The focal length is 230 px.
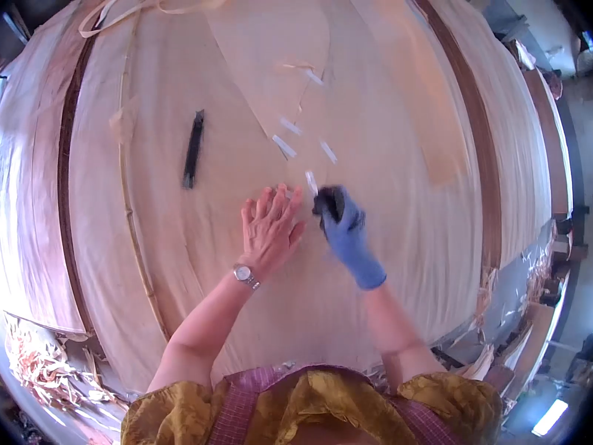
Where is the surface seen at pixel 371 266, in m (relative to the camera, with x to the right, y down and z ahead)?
(0.121, 0.071, 0.347)

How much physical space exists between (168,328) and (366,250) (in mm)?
430

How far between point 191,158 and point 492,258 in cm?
169.1

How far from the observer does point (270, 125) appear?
0.44 meters

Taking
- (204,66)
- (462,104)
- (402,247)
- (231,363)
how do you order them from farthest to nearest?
(462,104) > (402,247) > (231,363) > (204,66)

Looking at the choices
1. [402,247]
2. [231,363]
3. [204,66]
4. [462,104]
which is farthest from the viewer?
[462,104]

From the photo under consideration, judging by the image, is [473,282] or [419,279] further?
[473,282]

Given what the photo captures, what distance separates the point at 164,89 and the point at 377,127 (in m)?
0.51

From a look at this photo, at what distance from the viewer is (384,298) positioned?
0.35 metres

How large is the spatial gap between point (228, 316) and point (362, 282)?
0.755 ft

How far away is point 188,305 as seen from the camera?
41.3 centimetres

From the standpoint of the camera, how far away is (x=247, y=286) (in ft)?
1.24

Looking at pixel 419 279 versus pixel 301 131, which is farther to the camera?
pixel 419 279

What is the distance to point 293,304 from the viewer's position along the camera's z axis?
1.546 ft

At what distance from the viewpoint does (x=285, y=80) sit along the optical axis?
1.438 ft

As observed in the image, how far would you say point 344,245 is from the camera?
0.35 meters

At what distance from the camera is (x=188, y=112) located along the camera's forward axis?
0.40 metres

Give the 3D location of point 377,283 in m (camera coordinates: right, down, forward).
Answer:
(0.133, 0.100, 0.351)

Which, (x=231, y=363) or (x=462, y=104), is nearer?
(x=231, y=363)

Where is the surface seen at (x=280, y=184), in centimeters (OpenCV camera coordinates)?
(-3.1, -7.5, 44.7)

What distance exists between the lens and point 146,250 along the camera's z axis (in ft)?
1.26

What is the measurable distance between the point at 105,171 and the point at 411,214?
0.72 m

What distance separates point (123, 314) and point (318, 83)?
697 millimetres
